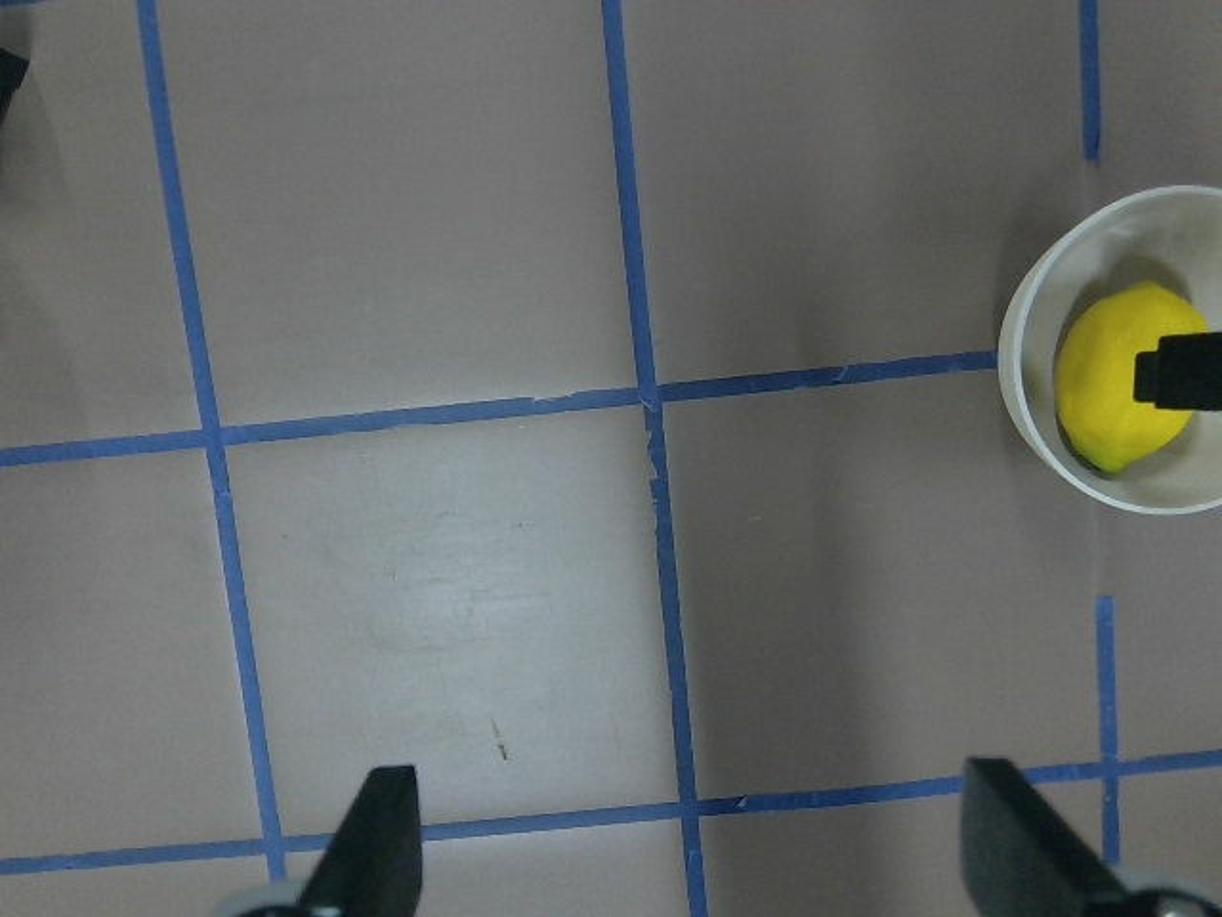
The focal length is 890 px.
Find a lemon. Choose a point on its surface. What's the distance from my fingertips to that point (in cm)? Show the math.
Where the fingertips would meet: pixel (684, 779), depth ≈ 16.0 cm
Lemon: pixel (1114, 430), depth ≈ 42.8 cm
Ahead = object depth − fingertip depth = 42.8 − 16.0 = 26.8 cm
Right of the fingertips ≈ 22.8 cm
Down from the fingertips ≈ -7.3 cm
Straight-line distance = √(ahead² + right² + down²) = √(26.8² + 22.8² + (-7.3)²) = 35.9 cm
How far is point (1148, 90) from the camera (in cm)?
45.8
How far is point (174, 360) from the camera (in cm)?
47.6
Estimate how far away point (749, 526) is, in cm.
48.6
